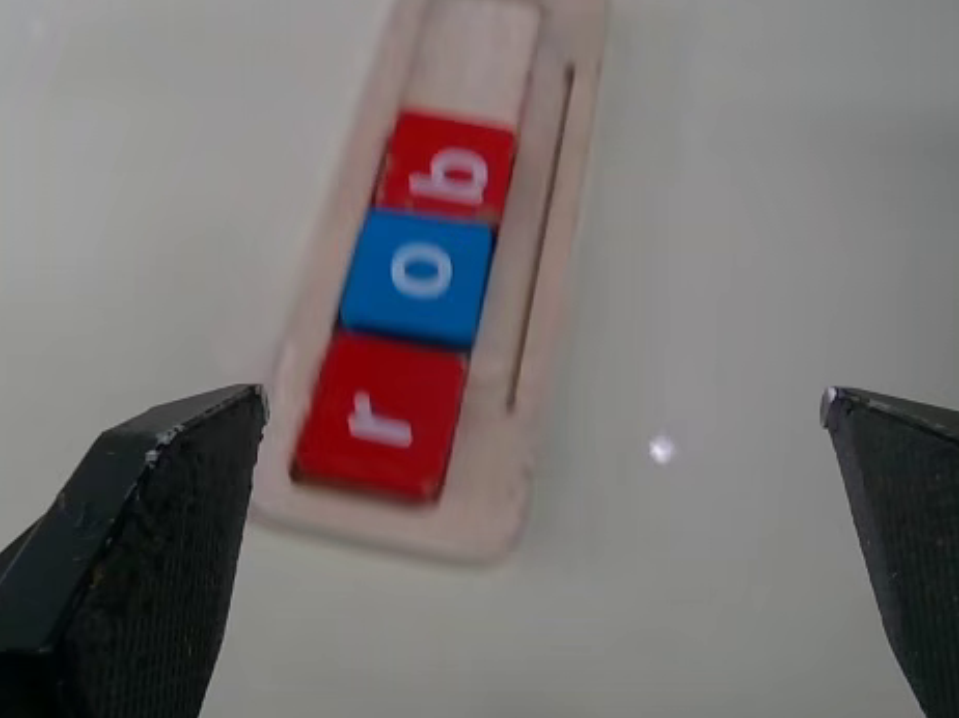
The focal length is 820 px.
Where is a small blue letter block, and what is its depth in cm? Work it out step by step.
Location: (418, 274)
Edges: (352, 265), (485, 289)
Size in pixels = √((485 − 352)² + (289 − 265)²) = 135 px
Real size ≈ 3.1 cm
Distance = focal length × real size / size in pixels = 820 × 3.1 / 135 = 18.8 cm
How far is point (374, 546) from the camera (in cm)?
17.0
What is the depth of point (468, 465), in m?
0.175
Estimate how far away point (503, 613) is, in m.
0.165
